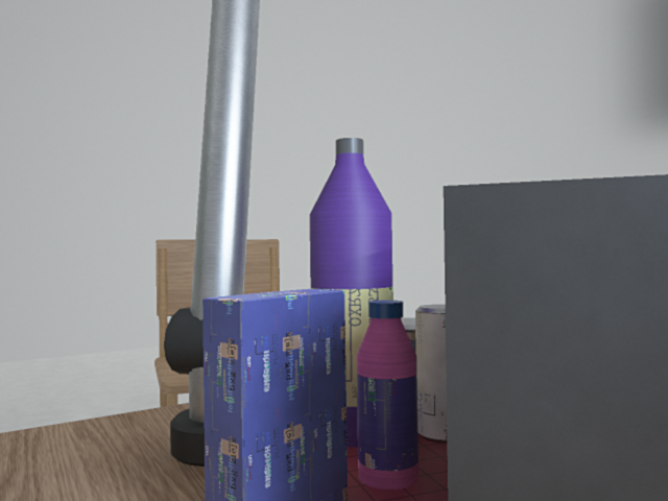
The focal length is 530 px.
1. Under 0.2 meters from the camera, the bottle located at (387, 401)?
No.
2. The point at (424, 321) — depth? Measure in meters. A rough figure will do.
0.53
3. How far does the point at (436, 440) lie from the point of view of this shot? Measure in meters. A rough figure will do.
0.52
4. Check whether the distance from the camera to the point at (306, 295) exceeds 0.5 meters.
No.
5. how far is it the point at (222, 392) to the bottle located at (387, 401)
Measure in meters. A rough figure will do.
0.15
